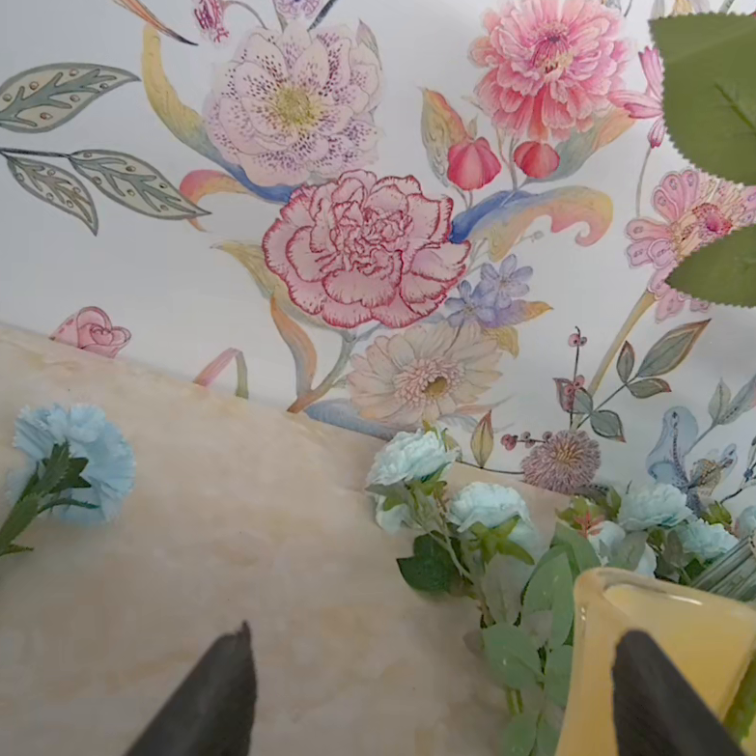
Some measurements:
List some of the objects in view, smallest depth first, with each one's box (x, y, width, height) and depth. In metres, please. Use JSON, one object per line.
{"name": "light blue carnation flower", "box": [11, 405, 124, 119], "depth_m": 0.357}
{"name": "light blue carnation flower", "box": [367, 431, 91, 55], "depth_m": 0.480}
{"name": "light blue carnation flower", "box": [447, 482, 98, 73], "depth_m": 0.480}
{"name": "light blue carnation flower", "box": [618, 483, 75, 49], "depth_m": 0.609}
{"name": "light blue carnation flower", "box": [674, 518, 65, 44], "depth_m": 0.622}

